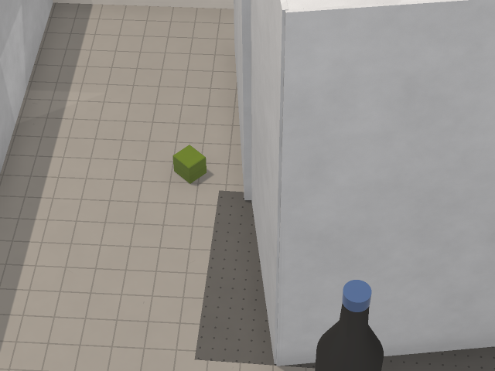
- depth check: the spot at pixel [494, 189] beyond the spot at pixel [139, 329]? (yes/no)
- No
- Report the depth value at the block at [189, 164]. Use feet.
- About 5.2 ft
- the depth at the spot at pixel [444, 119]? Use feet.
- About 3.5 ft
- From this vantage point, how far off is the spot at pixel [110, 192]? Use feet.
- About 5.2 ft
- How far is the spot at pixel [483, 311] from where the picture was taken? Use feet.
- About 4.4 ft
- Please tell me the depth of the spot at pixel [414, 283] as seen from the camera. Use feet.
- About 4.2 ft
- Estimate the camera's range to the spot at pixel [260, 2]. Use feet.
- About 3.8 ft
